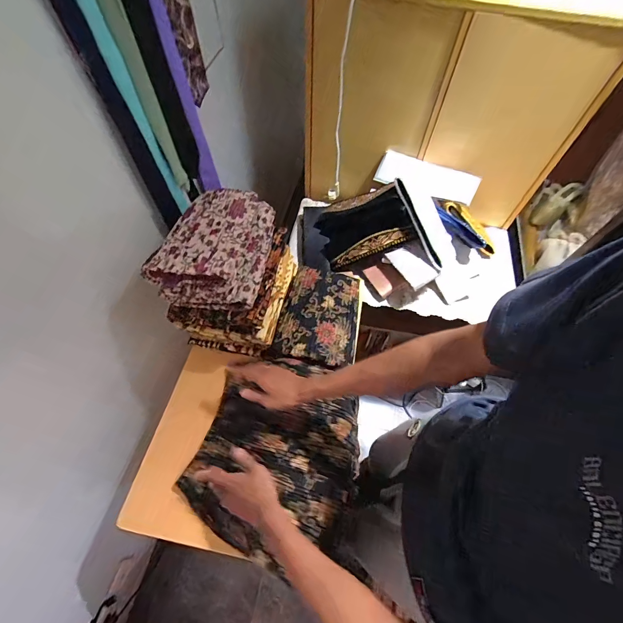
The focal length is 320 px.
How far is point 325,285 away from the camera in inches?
31.58

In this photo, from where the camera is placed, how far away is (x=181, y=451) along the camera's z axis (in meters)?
0.658

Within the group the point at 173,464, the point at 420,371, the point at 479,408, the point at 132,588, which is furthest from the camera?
the point at 132,588

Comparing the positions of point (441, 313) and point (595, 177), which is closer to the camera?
point (441, 313)

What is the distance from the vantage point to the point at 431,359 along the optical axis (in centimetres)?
43.2

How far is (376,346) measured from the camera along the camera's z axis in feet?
3.850

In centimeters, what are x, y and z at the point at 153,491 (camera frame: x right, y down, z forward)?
(-30.2, 34.4, 60.9)

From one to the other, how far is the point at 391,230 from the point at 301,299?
338 millimetres

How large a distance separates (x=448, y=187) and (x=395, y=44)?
1.359 ft

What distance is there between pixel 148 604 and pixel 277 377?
92.5 centimetres

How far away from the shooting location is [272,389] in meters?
0.580

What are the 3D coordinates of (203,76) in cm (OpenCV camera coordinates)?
(-23.0, -49.9, 67.4)

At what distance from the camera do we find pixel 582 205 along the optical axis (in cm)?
107.8

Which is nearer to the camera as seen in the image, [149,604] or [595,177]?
[149,604]

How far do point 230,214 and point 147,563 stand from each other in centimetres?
106.4

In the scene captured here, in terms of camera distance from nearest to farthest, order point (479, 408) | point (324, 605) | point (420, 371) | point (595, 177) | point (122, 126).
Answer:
point (324, 605), point (420, 371), point (479, 408), point (122, 126), point (595, 177)

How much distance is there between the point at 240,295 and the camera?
600mm

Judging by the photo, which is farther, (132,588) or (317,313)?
(132,588)

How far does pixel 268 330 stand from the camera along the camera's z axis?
68.8 cm

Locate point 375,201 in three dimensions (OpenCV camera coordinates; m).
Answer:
(0.176, -0.304, 0.882)

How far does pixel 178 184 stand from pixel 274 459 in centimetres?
63.0

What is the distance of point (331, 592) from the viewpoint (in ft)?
1.134

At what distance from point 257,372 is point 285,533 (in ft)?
0.870
